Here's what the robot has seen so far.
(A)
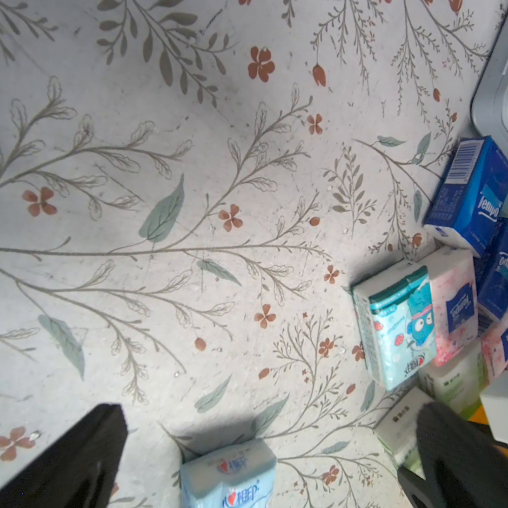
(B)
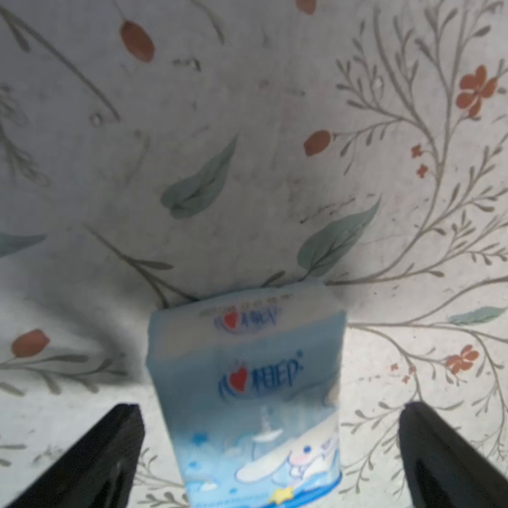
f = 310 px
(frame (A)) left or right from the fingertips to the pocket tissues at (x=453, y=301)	right
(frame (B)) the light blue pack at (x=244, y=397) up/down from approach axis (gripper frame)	2 cm up
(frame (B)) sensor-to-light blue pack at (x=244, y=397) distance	8 cm
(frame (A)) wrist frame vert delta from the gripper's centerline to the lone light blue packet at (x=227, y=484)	10 cm down
